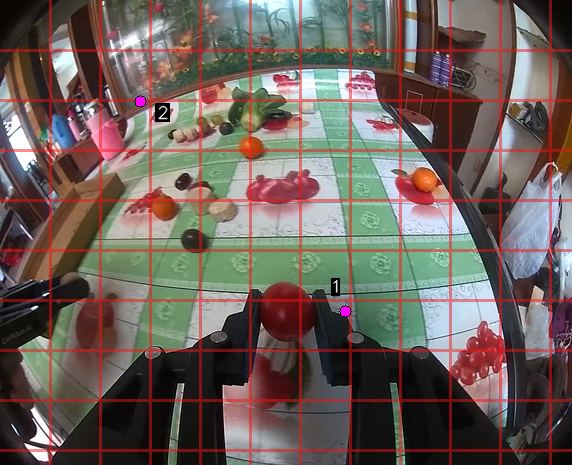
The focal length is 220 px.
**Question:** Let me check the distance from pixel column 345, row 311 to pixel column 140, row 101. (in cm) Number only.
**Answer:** 166.0

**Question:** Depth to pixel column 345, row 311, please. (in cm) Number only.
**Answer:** 16.1

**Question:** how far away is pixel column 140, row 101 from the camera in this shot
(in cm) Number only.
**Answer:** 102.7

